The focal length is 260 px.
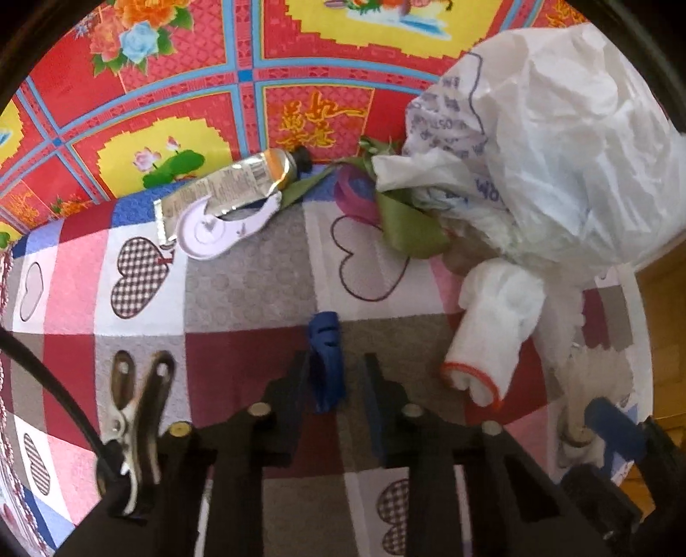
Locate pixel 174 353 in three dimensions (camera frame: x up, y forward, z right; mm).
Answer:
(-33, 121, -85)

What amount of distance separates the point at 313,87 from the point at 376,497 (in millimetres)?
228

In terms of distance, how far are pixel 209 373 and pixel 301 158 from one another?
0.464 ft

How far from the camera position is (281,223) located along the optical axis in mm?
153

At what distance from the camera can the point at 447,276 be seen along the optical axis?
0.15 m

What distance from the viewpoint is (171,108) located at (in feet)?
0.35

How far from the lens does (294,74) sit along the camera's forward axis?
10.6 cm

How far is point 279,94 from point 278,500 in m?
0.22

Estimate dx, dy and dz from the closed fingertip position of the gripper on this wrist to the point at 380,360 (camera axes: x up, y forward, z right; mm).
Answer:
(0, 0, 25)

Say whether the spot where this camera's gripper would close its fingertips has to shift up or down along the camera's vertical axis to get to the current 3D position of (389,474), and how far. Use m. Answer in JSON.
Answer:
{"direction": "down", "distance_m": 0.059}

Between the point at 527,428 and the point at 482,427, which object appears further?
the point at 527,428

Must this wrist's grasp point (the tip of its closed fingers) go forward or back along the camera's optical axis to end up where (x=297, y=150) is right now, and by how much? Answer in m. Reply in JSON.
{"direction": "forward", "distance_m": 0.025}

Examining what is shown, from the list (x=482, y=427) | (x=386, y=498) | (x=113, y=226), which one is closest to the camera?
(x=482, y=427)

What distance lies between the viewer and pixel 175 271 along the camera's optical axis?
136 mm

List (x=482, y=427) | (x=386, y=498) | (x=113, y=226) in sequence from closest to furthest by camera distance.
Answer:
(x=482, y=427) < (x=386, y=498) < (x=113, y=226)

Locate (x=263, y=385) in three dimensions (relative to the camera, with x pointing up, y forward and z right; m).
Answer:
(-0.046, 0.121, -0.033)

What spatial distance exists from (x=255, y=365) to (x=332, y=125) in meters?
0.15

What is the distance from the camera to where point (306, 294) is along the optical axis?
13.9cm

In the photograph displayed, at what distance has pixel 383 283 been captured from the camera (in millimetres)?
145

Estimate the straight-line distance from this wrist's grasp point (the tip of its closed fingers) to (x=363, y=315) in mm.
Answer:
29

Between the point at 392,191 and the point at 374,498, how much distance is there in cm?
16.8

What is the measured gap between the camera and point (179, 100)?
102 millimetres

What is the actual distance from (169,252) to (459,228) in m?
0.17

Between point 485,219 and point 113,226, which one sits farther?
point 113,226

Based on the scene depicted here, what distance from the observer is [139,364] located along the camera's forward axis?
0.380 ft

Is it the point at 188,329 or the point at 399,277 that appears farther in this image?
the point at 399,277

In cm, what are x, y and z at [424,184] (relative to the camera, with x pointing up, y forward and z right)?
(5.6, 12.2, 4.9)
